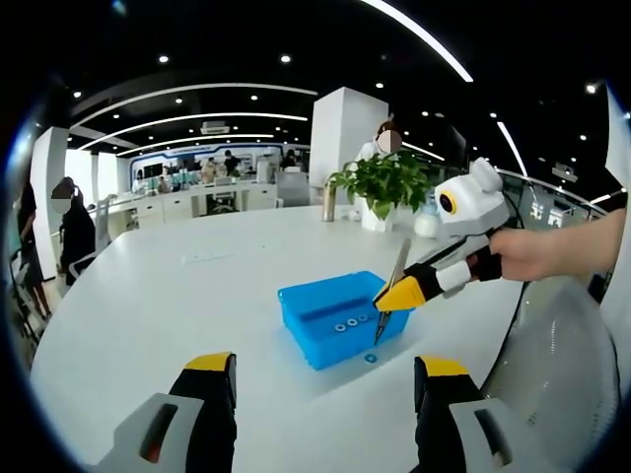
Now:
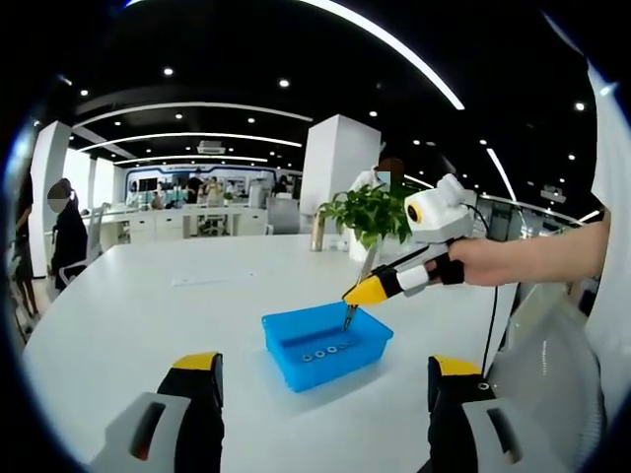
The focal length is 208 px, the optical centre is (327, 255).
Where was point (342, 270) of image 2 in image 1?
[356, 239]
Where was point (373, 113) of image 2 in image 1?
[379, 85]
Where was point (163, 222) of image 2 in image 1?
[171, 205]
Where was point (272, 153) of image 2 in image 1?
[278, 128]
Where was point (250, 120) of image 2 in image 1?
[254, 98]
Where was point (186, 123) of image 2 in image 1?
[187, 107]
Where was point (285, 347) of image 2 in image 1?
[303, 321]
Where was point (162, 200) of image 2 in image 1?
[168, 184]
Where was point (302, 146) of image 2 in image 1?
[308, 120]
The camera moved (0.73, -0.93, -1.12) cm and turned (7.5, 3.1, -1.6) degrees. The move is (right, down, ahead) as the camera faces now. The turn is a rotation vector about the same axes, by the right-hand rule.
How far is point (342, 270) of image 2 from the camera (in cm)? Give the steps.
In image 1: (356, 239)
Lens distortion: small
With the camera's turn undone = (356, 239) rotated by (-7.5, -3.1, 1.6) degrees = (345, 267)
Shift in x = 345 - 342 = 3 px, too small to triangulate
Depth by eye: about 71.3 cm
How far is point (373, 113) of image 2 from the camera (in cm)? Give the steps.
In image 1: (379, 85)
Lens distortion: too large to triangulate
Depth by eye: about 267.9 cm
